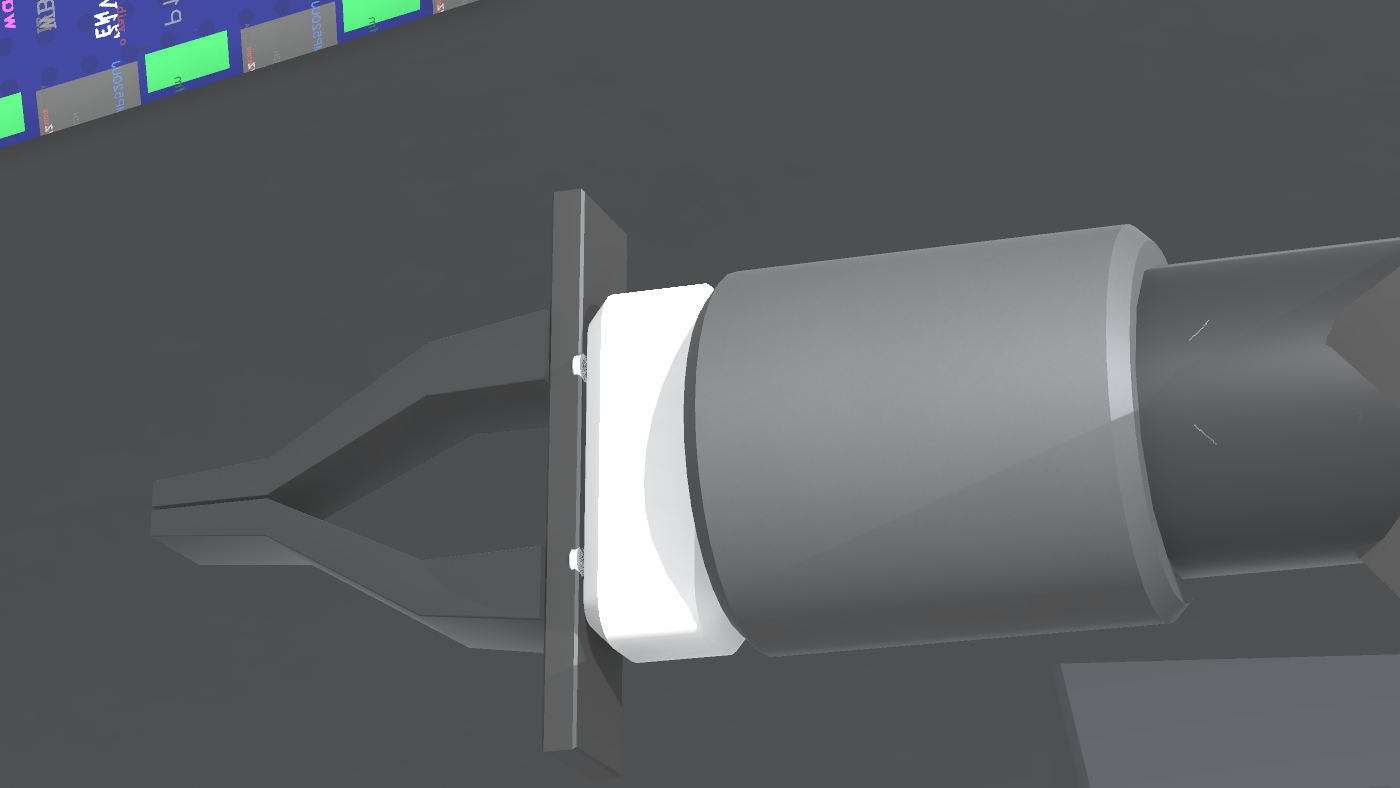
closest to lens, point 1183,251 or point 1037,433: Point 1037,433.
camera-nearest of point 1028,647 and point 359,446: Point 359,446.
point 558,415 z-depth: 57.8 centimetres.
measured depth of point 852,63: 285.2 centimetres.
camera range to point 877,390: 53.7 centimetres.
point 558,415 ↔ point 1183,251 distance: 204.0 centimetres.
